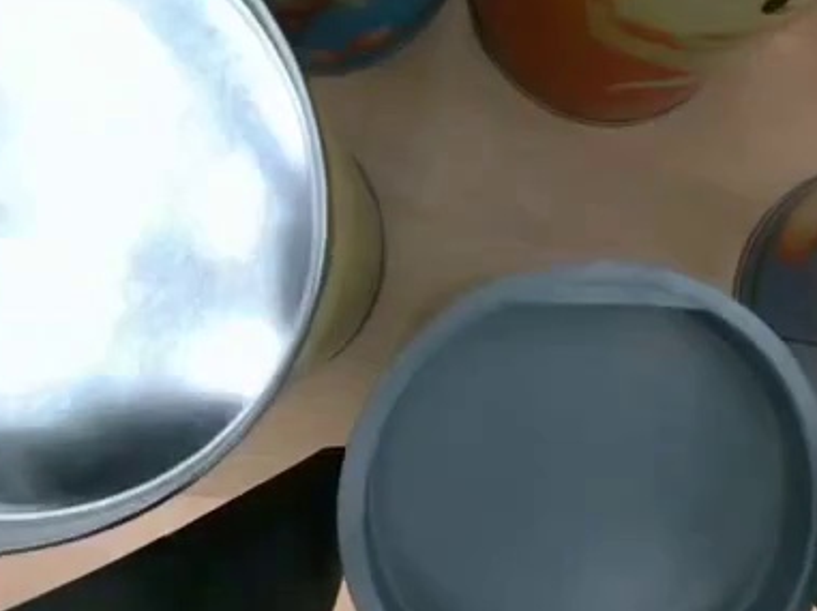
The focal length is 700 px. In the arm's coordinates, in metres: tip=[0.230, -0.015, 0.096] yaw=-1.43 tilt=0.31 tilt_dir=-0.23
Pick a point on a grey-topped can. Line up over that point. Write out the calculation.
Grey-topped can: pixel (595, 489)
Spot straight below the gripper: (578, 471)
Offset right in the image ≈ 0.000 m
Offset up in the image ≈ 0.000 m
Image right, in the arm's axes = (cos(yaw), sin(yaw)) = (cos(-1.43), sin(-1.43)) = (0.140, -0.990)
Image up, in the arm's axes = (-sin(yaw), cos(yaw)) = (0.990, 0.140)
Move = offset right × image right + offset up × image up = 0.000 × (0.140, -0.990) + 0.000 × (0.990, 0.140) = (0.000, 0.000) m
Goal = tip + move = (0.230, -0.015) + (0.000, 0.000) = (0.230, -0.015) m
Distance to move = √(0.000² + 0.000²) = 0.000 m
Lined up to begin with (within 0.02 m)? 0.000 < 0.02, so yes
